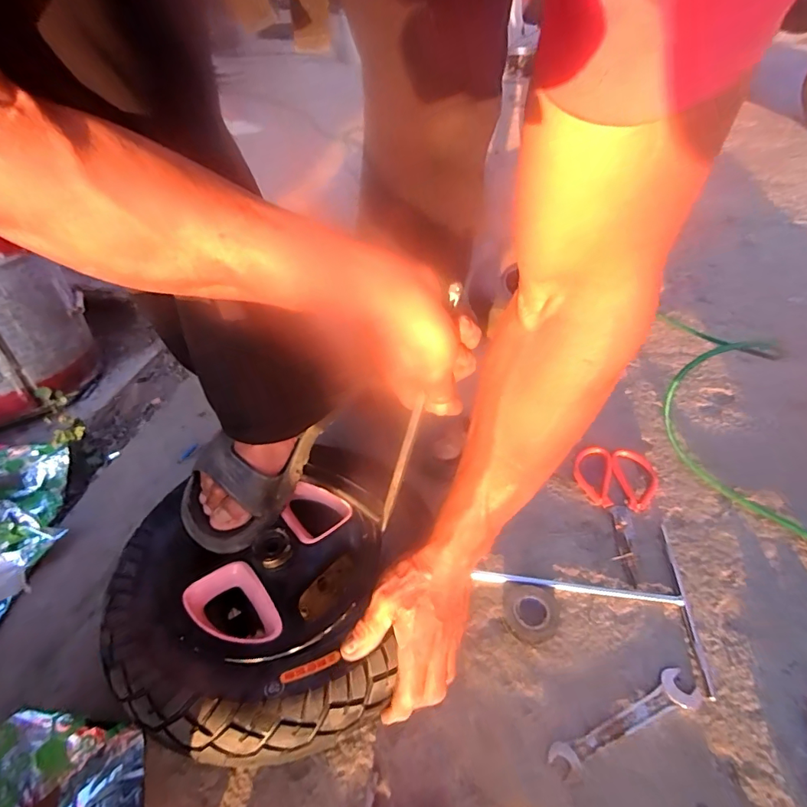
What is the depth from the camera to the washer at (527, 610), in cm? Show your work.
Edge pixels: (531, 584), (531, 645)
Physical span across the line of sight ≈ 6.5 cm
Apparent span = 645 - 584 = 61 px
Focal length ≈ 460 px
Depth = focal length · physical span / apparent span = 460 · 6.5 / 61 = 49.0 cm
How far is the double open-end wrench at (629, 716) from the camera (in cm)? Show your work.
Edge pixels: (550, 765), (699, 687)
Physical span across the line of sight ≈ 15.4 cm
Apparent span = √((699 - 550)² + (765 - 687)²) = 168 px
Depth = focal length · physical span / apparent span = 460 · 15.4 / 168 = 42.2 cm
